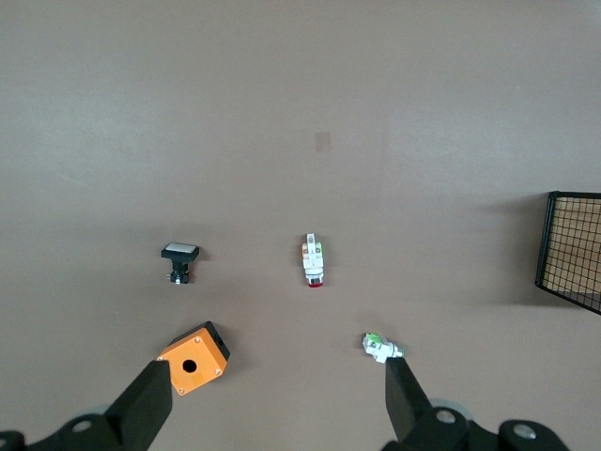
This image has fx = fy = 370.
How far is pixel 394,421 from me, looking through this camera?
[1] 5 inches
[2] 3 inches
[1]
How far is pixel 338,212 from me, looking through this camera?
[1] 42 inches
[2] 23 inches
[2]
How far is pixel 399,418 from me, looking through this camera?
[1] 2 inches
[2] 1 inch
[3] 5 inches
[3]
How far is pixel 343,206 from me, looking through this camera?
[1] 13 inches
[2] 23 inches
[2]
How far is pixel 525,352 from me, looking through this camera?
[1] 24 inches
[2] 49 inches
[1]
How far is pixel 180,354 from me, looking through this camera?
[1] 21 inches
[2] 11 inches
[1]
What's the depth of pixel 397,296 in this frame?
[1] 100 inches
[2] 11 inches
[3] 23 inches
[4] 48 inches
[3]
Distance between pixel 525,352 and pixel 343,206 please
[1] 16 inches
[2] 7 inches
[1]
